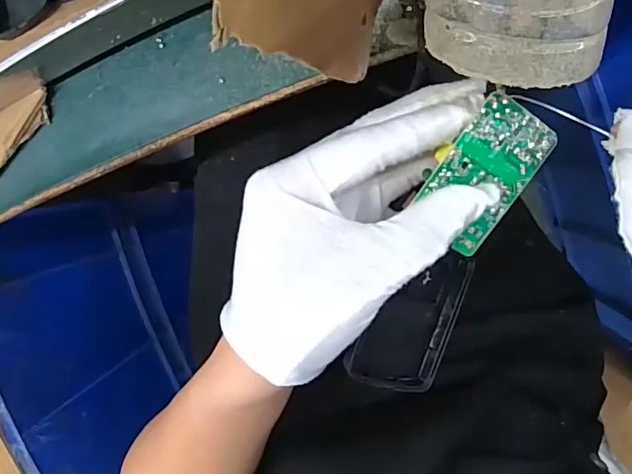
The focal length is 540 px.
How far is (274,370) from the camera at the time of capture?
0.22 metres

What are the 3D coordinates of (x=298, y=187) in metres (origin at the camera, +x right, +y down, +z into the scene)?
(-0.007, -0.019, 0.203)

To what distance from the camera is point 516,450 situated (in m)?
0.32

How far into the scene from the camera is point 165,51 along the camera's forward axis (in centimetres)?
29.6

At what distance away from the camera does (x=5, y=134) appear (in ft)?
1.00

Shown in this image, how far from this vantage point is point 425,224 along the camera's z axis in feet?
0.64

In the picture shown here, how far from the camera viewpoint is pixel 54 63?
299mm

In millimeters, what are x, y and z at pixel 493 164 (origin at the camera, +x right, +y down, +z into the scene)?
(70, -28, 203)

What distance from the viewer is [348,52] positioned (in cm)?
26.5

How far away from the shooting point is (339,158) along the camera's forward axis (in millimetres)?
203

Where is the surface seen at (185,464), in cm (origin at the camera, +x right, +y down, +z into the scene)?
(-8.2, 13.6, 29.5)

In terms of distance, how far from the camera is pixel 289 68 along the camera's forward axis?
0.945ft
